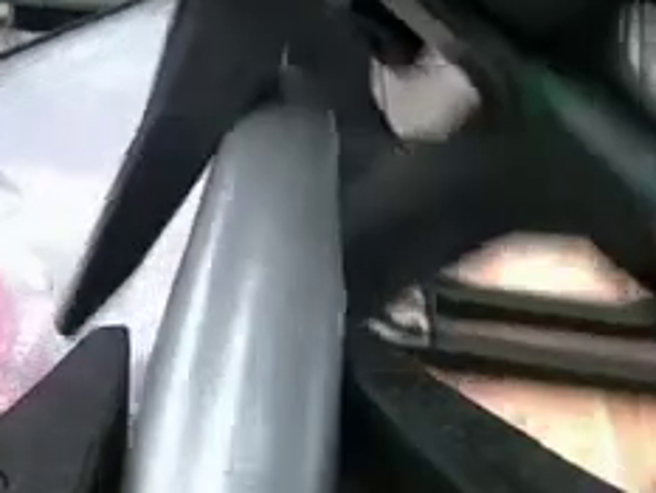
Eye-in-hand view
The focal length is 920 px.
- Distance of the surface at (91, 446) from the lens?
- 7.3 cm
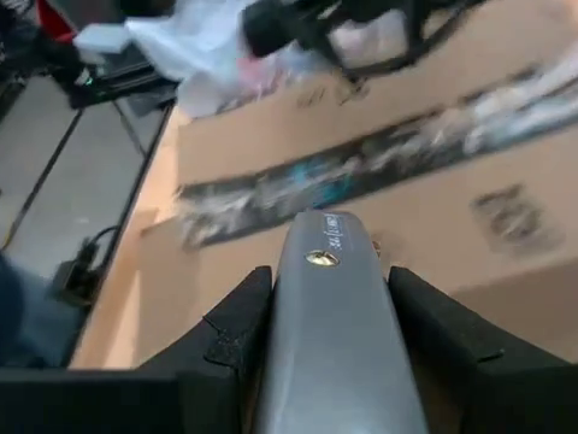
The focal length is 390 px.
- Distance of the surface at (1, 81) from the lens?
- 320.8 cm
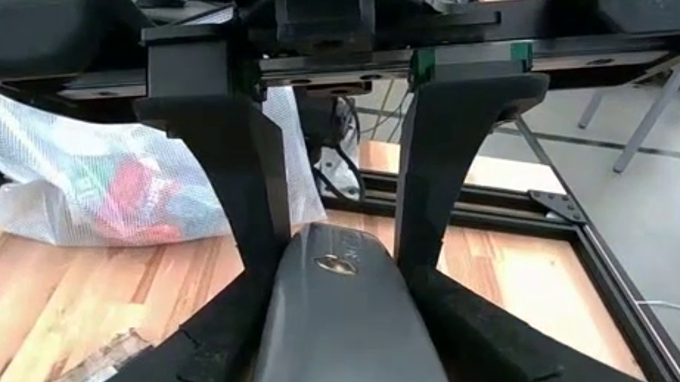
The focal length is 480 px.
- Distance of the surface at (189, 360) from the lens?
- 6.1 cm
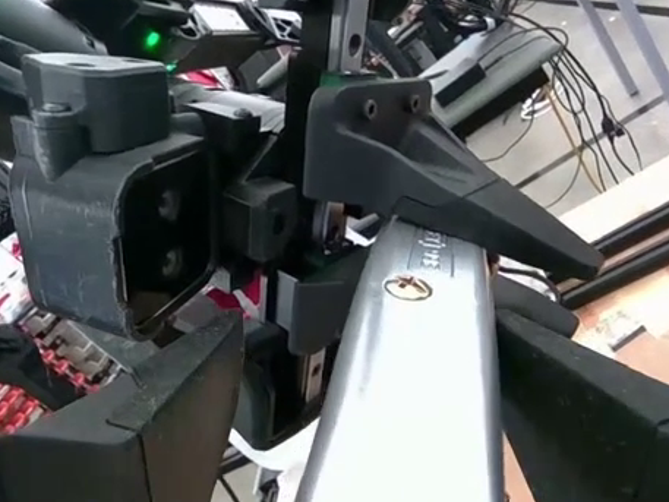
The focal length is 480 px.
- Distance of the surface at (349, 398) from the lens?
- 7.5 cm
